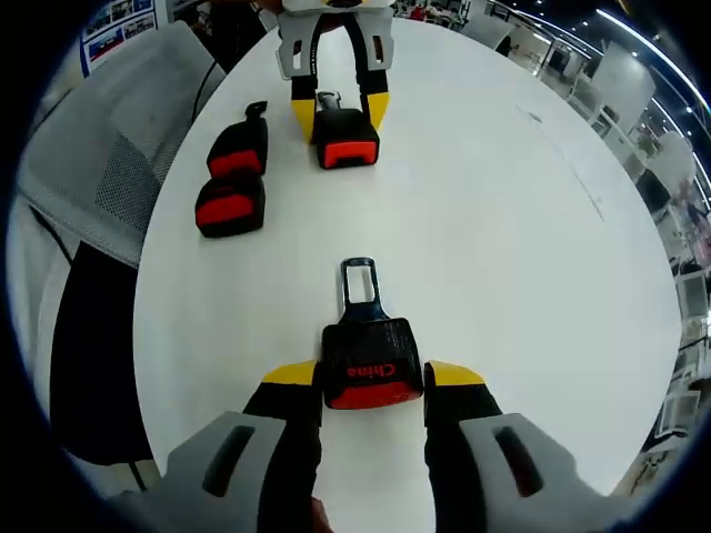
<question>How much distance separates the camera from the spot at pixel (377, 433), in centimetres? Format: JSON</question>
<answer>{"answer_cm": 11}</answer>
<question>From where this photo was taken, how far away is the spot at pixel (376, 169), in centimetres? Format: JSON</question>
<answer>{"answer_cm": 20}</answer>
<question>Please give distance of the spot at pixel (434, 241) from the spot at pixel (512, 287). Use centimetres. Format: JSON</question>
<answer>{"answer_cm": 8}</answer>
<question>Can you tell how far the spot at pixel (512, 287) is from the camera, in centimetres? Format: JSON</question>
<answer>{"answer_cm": 16}</answer>
